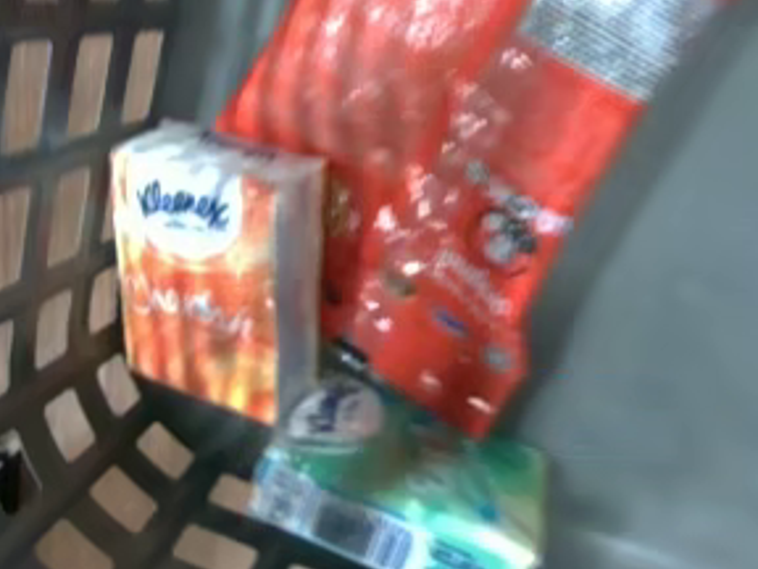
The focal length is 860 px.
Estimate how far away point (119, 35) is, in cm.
21.1
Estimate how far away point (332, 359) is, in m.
0.245
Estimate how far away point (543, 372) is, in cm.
25.0
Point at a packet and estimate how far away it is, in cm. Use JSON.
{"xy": [214, 198], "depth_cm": 20.9}
